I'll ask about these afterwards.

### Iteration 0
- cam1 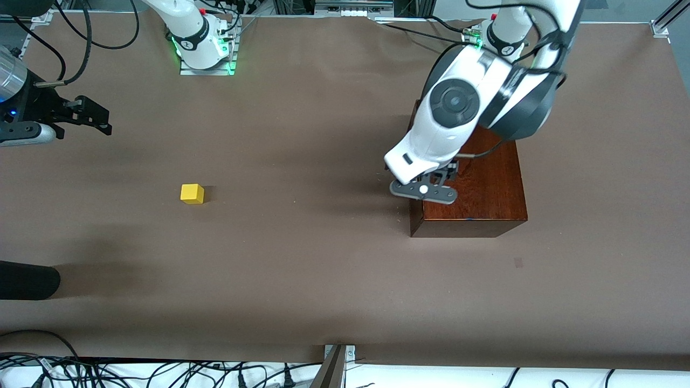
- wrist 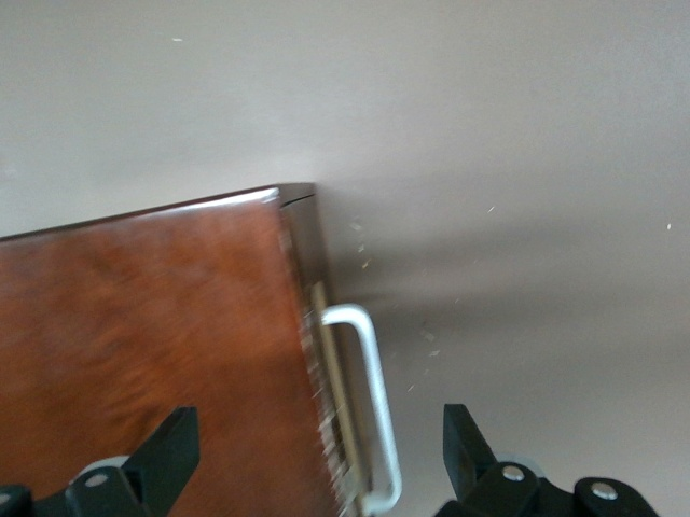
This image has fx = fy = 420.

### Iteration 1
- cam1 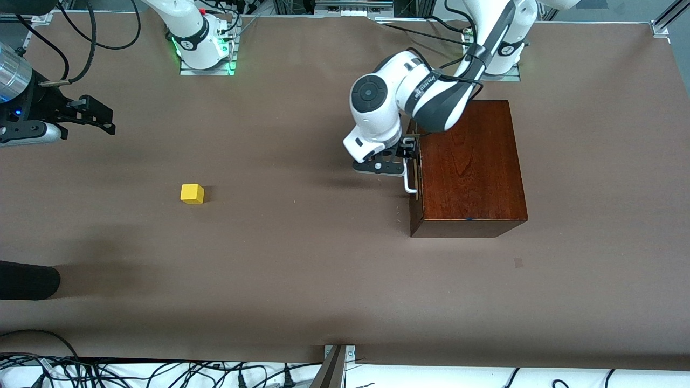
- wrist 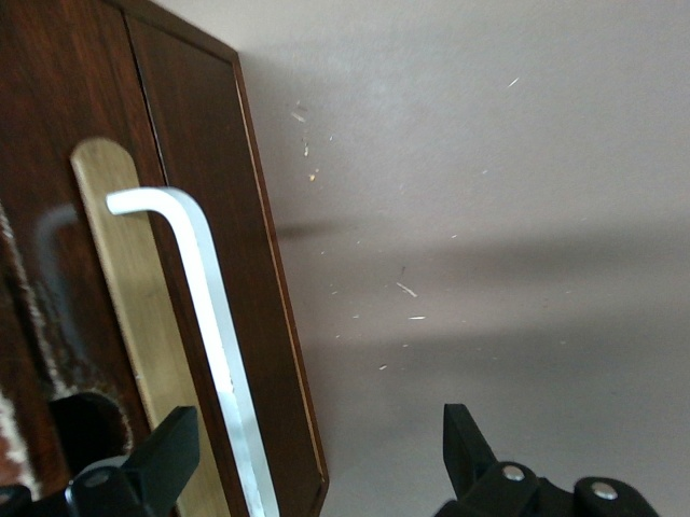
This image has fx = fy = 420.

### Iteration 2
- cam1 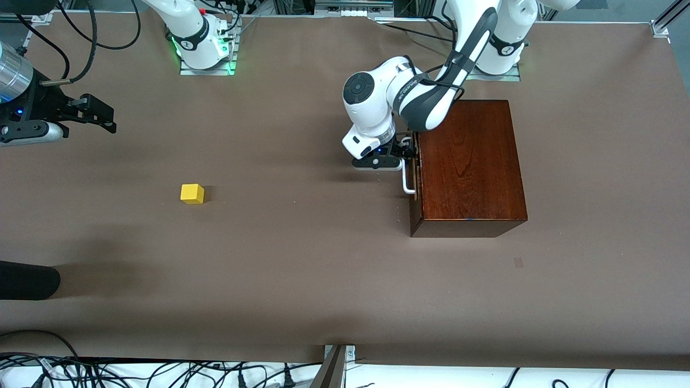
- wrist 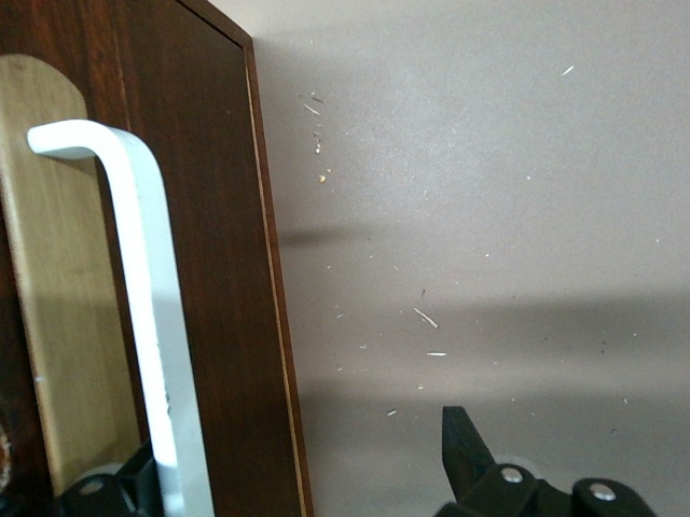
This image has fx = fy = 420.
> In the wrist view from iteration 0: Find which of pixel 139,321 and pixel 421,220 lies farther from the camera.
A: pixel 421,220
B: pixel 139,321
A
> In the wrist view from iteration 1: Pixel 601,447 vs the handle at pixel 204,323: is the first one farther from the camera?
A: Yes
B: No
A
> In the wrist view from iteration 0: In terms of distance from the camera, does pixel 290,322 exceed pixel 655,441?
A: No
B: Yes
A
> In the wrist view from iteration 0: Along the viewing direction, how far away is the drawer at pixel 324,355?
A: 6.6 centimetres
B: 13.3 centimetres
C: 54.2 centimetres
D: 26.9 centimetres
D
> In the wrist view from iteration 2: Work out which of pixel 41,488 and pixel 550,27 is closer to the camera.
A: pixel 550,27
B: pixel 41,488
B
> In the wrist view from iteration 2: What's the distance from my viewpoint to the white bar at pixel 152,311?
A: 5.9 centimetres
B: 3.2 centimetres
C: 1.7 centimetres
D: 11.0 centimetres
D
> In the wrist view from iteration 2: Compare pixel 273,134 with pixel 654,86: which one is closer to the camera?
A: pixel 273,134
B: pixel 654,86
B
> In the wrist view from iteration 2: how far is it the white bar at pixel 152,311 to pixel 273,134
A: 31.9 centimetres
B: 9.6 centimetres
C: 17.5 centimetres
C
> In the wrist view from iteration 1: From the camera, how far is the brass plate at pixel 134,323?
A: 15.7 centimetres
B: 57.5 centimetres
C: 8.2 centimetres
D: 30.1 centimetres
A
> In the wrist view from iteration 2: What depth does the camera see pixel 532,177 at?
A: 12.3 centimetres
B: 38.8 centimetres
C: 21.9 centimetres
C
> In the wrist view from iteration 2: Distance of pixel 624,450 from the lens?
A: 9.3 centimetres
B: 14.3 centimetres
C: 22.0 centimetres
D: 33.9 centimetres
C
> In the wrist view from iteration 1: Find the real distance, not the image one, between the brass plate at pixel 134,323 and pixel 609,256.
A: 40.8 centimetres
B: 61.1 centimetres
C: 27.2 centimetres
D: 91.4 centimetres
C
